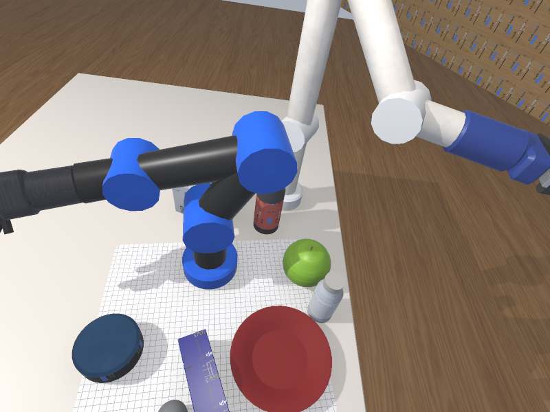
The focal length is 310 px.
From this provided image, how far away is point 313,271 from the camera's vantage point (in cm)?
50.9

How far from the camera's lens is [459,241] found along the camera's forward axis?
1656 mm

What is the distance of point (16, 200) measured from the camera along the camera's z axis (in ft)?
1.25

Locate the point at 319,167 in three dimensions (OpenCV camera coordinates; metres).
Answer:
(0.113, -0.099, 0.801)

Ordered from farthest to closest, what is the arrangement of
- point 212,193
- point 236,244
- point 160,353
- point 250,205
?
point 250,205
point 236,244
point 160,353
point 212,193

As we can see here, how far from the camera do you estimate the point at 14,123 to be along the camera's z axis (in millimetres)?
1880

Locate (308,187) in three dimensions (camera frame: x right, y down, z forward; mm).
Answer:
(79, -45, 744)

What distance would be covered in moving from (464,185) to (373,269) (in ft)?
3.32

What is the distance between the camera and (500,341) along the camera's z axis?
4.247ft

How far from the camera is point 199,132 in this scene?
84.1cm

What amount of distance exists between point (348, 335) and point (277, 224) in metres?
0.24

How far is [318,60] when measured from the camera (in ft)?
1.52

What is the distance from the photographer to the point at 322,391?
43.0 centimetres

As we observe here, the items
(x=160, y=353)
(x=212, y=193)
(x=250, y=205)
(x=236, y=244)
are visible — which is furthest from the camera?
(x=250, y=205)

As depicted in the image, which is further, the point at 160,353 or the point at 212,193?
the point at 160,353

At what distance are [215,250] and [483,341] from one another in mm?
1345

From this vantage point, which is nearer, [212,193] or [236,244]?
[212,193]

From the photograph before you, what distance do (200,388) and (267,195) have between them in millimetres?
307

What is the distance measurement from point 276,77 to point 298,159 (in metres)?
2.37

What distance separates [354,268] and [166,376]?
1.15 metres

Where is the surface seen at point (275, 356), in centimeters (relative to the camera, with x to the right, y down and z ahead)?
(0.1, 22.6, 46.9)

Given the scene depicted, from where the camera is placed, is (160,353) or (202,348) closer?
(202,348)

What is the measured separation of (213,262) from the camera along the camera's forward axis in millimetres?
509
